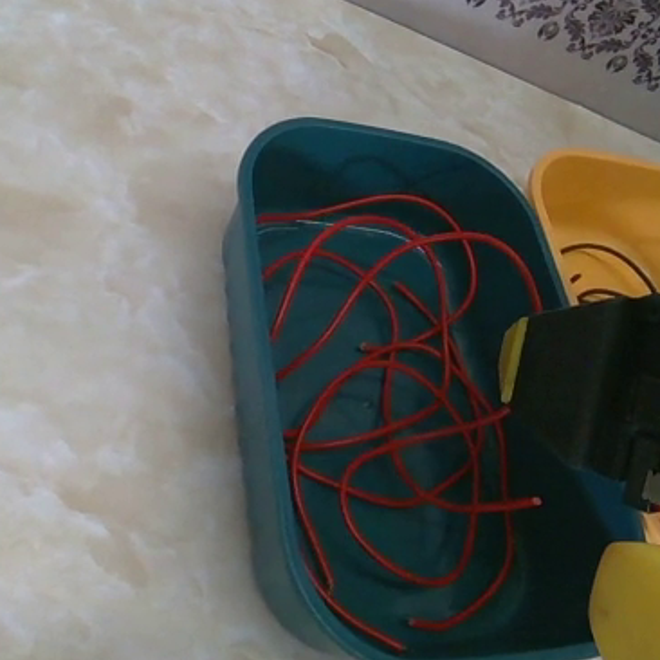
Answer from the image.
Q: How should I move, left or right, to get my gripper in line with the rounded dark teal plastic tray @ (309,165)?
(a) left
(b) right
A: b
